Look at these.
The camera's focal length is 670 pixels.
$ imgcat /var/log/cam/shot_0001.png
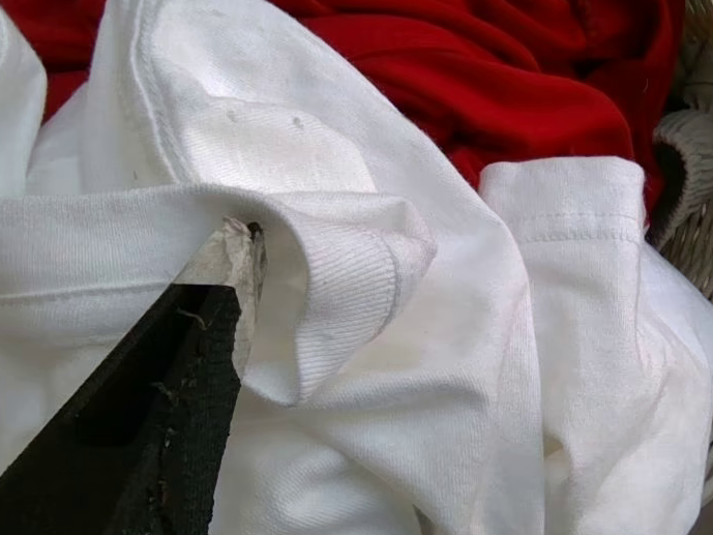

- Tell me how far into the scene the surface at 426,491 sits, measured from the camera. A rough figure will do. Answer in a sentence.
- The camera's distance to the surface at 426,491 comes out to 14 centimeters.
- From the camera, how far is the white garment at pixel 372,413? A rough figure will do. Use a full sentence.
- The distance from the camera to the white garment at pixel 372,413 is 14 centimeters.
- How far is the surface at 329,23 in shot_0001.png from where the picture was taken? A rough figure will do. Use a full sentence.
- The range from the camera to the surface at 329,23 in shot_0001.png is 18 centimeters.
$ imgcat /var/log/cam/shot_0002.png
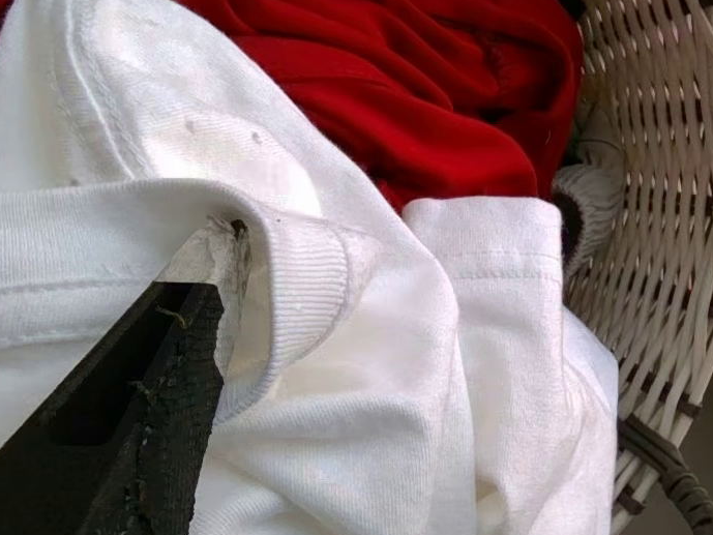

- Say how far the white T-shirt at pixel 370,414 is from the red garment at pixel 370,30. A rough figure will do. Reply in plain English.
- Straight-line distance, the white T-shirt at pixel 370,414 to the red garment at pixel 370,30: 12 centimeters.
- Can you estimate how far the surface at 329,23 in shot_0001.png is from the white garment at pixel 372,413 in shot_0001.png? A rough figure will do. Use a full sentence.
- The segment joining the white garment at pixel 372,413 in shot_0001.png and the surface at 329,23 in shot_0001.png has a length of 11 centimeters.
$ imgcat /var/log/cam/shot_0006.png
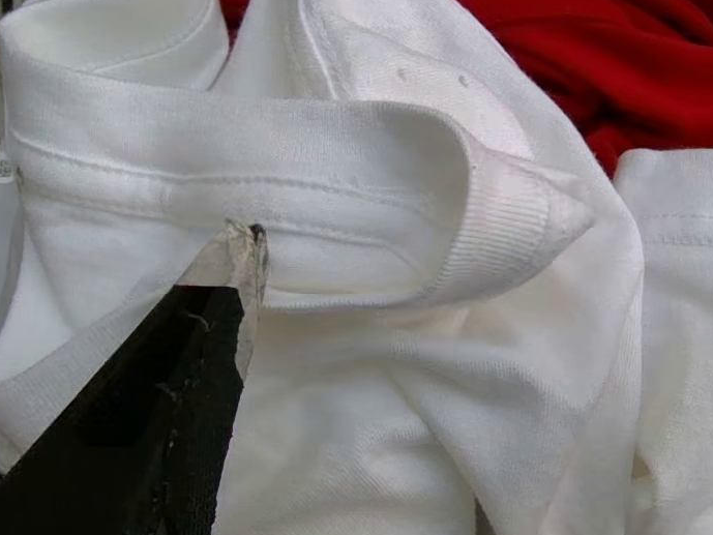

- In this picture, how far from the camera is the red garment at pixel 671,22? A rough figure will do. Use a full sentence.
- The scene depth at the red garment at pixel 671,22 is 18 centimeters.
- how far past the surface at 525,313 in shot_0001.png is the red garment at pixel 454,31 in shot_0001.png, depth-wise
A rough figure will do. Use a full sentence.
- With the surface at 525,313 in shot_0001.png set to zero depth, the red garment at pixel 454,31 in shot_0001.png sits at 4 centimeters.
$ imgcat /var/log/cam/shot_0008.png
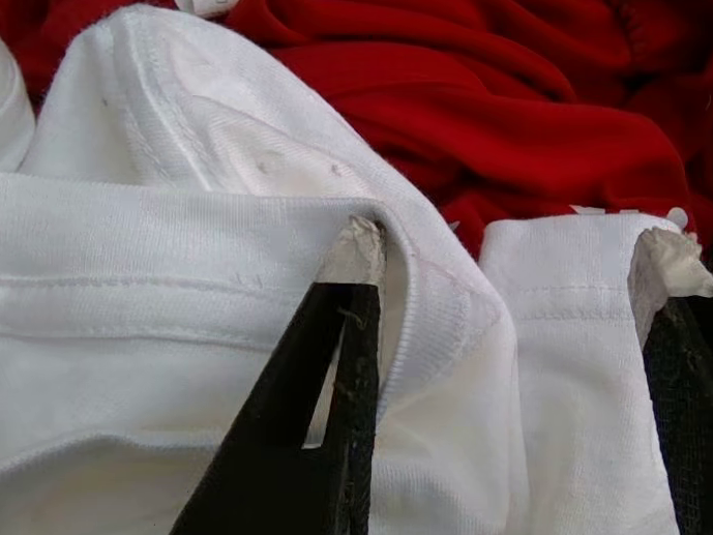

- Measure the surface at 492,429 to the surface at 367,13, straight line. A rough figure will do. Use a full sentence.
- As the crow flies, the surface at 492,429 to the surface at 367,13 is 10 centimeters.
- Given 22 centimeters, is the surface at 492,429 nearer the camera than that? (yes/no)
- Yes
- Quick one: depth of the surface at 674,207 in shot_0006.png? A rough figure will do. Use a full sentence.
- From where the picture was taken, the surface at 674,207 in shot_0006.png is about 15 centimeters away.
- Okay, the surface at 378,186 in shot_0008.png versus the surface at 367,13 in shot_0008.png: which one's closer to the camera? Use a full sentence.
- Of the surface at 378,186 in shot_0008.png and the surface at 367,13 in shot_0008.png, the shallower in depth is the surface at 378,186 in shot_0008.png.
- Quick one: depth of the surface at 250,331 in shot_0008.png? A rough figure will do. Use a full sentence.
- From the lens, the surface at 250,331 in shot_0008.png is about 11 centimeters away.
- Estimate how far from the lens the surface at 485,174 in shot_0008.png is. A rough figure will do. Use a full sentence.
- Looking through the camera, the surface at 485,174 in shot_0008.png is about 16 centimeters away.
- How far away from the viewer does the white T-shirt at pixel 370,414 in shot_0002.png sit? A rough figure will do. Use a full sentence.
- The z-distance from the camera to the white T-shirt at pixel 370,414 in shot_0002.png is 13 centimeters.
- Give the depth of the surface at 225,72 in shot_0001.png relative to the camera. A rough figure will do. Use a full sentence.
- The surface at 225,72 in shot_0001.png sits 15 centimeters from the camera.
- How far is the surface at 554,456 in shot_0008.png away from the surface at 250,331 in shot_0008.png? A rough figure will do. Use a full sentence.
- The straight-line distance between the surface at 554,456 in shot_0008.png and the surface at 250,331 in shot_0008.png is 7 centimeters.
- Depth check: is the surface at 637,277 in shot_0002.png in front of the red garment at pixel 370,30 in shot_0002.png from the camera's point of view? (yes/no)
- No
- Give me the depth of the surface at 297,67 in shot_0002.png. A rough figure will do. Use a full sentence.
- The distance from the camera to the surface at 297,67 in shot_0002.png is 18 centimeters.
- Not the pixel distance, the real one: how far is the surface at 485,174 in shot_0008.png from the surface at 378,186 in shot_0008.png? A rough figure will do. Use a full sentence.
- The real-world distance between the surface at 485,174 in shot_0008.png and the surface at 378,186 in shot_0008.png is approximately 5 centimeters.
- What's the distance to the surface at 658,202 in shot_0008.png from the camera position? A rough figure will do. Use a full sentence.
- The scene depth at the surface at 658,202 in shot_0008.png is 19 centimeters.
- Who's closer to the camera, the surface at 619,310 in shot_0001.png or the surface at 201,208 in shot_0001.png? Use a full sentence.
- Measured from the camera, the closer of the surface at 619,310 in shot_0001.png and the surface at 201,208 in shot_0001.png is the surface at 201,208 in shot_0001.png.
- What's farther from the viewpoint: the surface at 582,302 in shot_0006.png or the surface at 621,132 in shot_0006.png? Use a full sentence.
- Depth comparison of the surface at 582,302 in shot_0006.png and the surface at 621,132 in shot_0006.png: the farther is the surface at 621,132 in shot_0006.png.
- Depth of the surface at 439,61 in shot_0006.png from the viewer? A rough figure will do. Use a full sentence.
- The surface at 439,61 in shot_0006.png sits 15 centimeters from the camera.
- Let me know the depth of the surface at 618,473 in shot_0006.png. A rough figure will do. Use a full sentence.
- The distance between the lens and the surface at 618,473 in shot_0006.png is 14 centimeters.
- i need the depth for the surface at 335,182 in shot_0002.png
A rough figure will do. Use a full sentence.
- Along the camera's viewing axis, the surface at 335,182 in shot_0002.png is 16 centimeters out.
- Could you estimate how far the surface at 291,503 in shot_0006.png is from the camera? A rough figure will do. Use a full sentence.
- From where the picture was taken, the surface at 291,503 in shot_0006.png is about 14 centimeters away.
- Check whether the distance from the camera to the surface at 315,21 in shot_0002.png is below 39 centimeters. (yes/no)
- Yes
